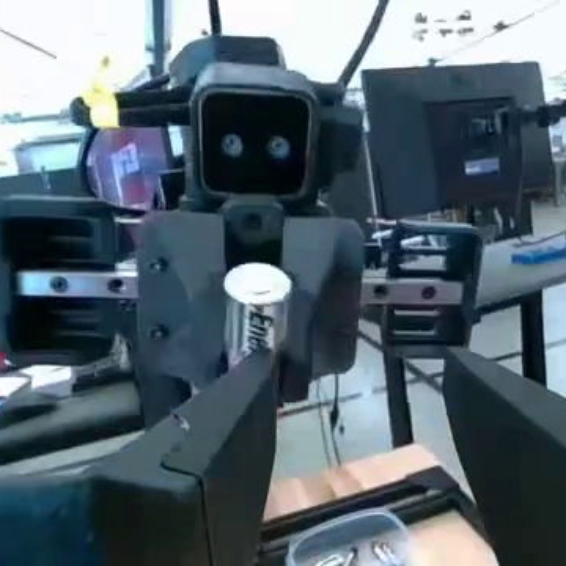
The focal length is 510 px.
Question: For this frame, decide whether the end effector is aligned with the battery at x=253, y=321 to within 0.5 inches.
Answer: No

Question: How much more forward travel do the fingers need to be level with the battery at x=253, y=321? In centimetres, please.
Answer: The battery at x=253, y=321 is 2 centimetres ahead.

